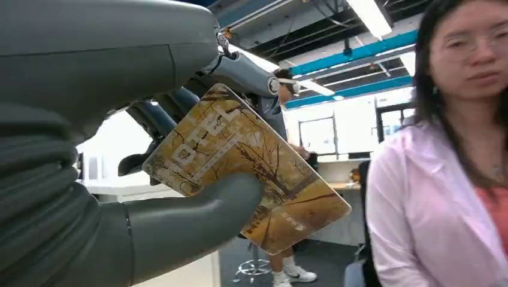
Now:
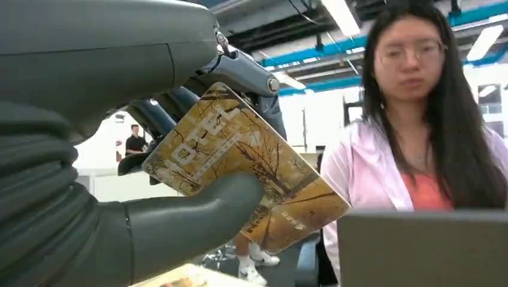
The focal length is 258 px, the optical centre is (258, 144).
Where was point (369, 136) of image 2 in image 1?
[426, 141]
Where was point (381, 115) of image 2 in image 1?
[440, 118]
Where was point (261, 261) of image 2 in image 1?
[296, 276]
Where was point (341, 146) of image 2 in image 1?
[392, 154]
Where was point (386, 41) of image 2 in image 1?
[446, 30]
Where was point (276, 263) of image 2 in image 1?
[312, 280]
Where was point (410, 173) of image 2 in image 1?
[484, 185]
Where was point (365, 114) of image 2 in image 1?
[418, 117]
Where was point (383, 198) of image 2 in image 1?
[451, 215]
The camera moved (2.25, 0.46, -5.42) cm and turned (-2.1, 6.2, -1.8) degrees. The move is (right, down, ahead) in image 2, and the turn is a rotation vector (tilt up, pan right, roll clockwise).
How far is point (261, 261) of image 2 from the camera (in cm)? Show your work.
In image 1: (296, 276)
Lens distortion: small
Corrected for the turn = (296, 276) rotated by (2.1, -6.2, 1.8) degrees = (264, 264)
Parallax in x = 264 − 261 = 3 px, too small to triangulate
Depth ≈ 210.7 cm
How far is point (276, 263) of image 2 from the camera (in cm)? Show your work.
In image 1: (312, 280)
Lens distortion: small
Corrected for the turn = (312, 280) rotated by (2.1, -6.2, 1.8) degrees = (279, 267)
Parallax in y = 267 − 263 = 4 px, too small to triangulate
Depth ≈ 212.3 cm
